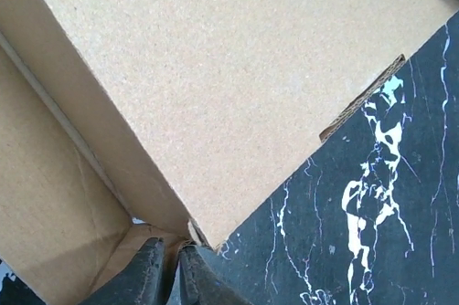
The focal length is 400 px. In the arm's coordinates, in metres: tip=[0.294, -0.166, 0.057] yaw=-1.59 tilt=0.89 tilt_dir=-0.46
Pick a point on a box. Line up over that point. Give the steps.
Box: pixel (139, 102)
Going straight down, the gripper lands at: (170, 248)
Offset right in the picture ~ -0.022 m
Offset up in the picture ~ 0.050 m
Picture right, in the arm's axes = (cos(yaw), sin(yaw)) = (cos(-1.59), sin(-1.59)) = (-0.019, -1.000)
Picture up, in the arm's axes = (-sin(yaw), cos(yaw)) = (1.000, -0.019)
Move = offset right * picture right + offset up * picture up = -0.022 * (-0.019, -1.000) + 0.050 * (1.000, -0.019) = (0.050, 0.021) m
Target = tip + move = (0.294, -0.166) + (0.050, 0.021) = (0.344, -0.145) m
Distance to move = sqrt(0.050**2 + 0.021**2) = 0.054 m
Lined up before the move (within 0.02 m)? 0.054 >= 0.02, so no
